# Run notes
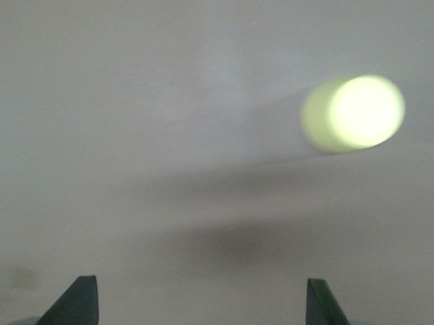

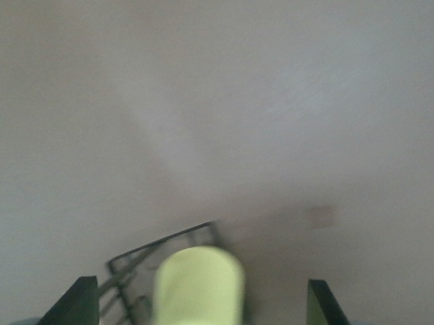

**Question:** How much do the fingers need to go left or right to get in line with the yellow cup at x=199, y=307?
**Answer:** Measured left/right from the fingertips, the yellow cup at x=199, y=307 sits 1 cm to the left.

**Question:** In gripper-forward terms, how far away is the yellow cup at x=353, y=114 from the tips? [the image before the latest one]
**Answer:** The forward distance from the fingertips along the tool axis to the yellow cup at x=353, y=114 is 13 cm.

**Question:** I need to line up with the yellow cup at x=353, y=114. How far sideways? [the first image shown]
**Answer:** Laterally, the yellow cup at x=353, y=114 lies away from the gripper tips by 11 cm to the right.

